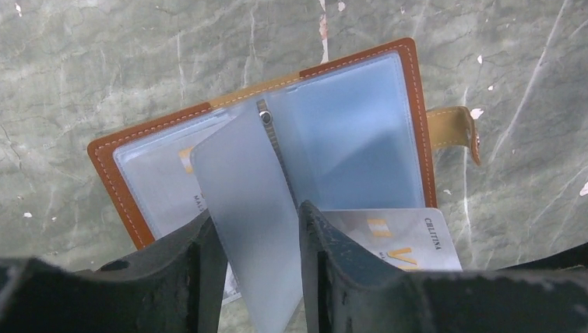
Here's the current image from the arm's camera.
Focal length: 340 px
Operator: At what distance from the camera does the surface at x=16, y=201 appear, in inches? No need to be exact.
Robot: Close to 6 inches.
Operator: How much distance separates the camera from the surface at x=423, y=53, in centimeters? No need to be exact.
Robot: It's 17 centimeters away.
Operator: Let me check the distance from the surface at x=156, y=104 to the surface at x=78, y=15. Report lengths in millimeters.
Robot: That's roughly 46 millimeters.
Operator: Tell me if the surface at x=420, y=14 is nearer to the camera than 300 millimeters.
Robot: Yes
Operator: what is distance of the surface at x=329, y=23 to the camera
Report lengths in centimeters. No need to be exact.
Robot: 16 centimeters.
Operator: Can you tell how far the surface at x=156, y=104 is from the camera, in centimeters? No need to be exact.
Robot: 15 centimeters.
